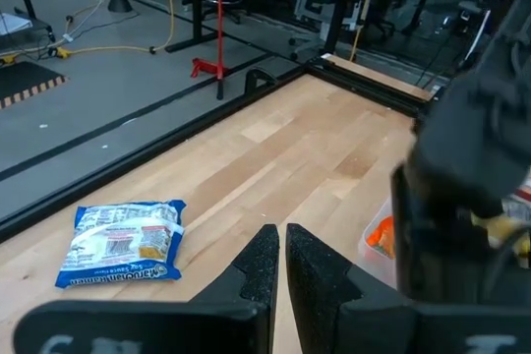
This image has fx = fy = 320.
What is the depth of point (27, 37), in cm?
228.7
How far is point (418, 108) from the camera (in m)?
0.734
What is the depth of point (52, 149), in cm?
161.1
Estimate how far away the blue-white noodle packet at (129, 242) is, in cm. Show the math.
Actual size: about 12.4 cm
Edge pixels: (70, 247), (181, 239)
Size in pixels = sqrt((181 - 70)^2 + (247 - 239)^2) = 111 px
Depth = focal length * actual size / size in pixels = 320 * 12.4 / 111 = 35.7 cm
